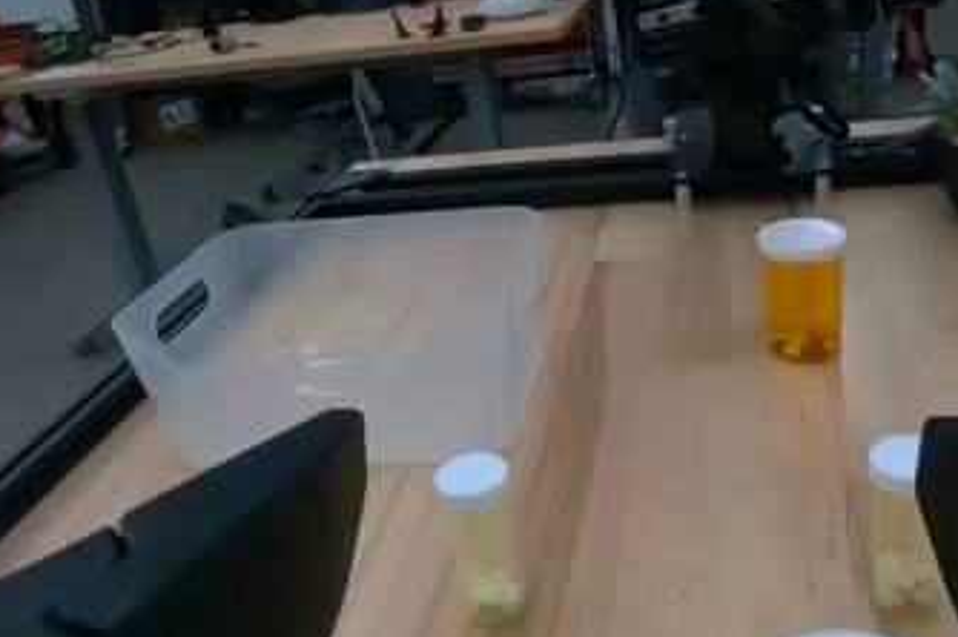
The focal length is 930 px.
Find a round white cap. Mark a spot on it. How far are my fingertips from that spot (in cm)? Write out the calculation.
Where the fingertips would meet: at (663, 467), depth ≈ 11.0 cm
Round white cap: at (804, 239), depth ≈ 47.1 cm
Forward = object depth - fingertip depth = 47.1 - 11.0 = 36.1 cm
Right of the fingertips ≈ 10.5 cm
Down from the fingertips ≈ -5.2 cm
Straight-line distance = √(forward² + right² + down²) = √(36.1² + 10.5² + (-5.2)²) = 38.0 cm
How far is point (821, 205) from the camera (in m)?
0.688
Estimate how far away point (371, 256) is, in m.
0.569
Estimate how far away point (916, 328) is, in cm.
50.8
